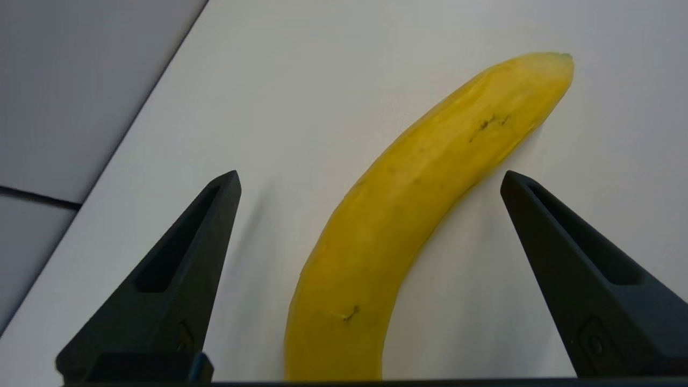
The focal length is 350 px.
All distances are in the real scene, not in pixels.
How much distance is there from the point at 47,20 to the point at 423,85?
164 mm

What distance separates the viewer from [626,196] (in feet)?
0.53

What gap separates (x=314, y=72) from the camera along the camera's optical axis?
195 mm

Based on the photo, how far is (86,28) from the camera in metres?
0.14

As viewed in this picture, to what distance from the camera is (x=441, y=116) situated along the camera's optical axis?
129 millimetres

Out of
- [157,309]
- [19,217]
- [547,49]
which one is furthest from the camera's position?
[547,49]

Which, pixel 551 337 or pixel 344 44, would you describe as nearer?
pixel 551 337

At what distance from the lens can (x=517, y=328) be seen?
158 millimetres

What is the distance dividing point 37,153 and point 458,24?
0.21m

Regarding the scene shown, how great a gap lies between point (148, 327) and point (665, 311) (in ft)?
0.33

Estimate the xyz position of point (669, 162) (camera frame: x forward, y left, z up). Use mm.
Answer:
(164, -157, 14)

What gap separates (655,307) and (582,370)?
0.02 m

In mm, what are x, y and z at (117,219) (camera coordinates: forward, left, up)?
(184, 119, -15)

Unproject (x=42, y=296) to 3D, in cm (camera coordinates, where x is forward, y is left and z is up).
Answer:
(17.7, 15.4, -5.4)

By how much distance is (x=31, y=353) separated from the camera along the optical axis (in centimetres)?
17.5

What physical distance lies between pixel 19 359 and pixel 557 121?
29.8 cm

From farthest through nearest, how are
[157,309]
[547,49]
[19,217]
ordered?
[547,49] → [19,217] → [157,309]

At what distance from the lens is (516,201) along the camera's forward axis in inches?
4.43

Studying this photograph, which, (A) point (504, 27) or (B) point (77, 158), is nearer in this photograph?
(B) point (77, 158)

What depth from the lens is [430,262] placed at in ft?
0.56

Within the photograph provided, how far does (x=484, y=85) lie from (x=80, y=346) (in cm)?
13.9

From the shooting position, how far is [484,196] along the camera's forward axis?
0.564 ft
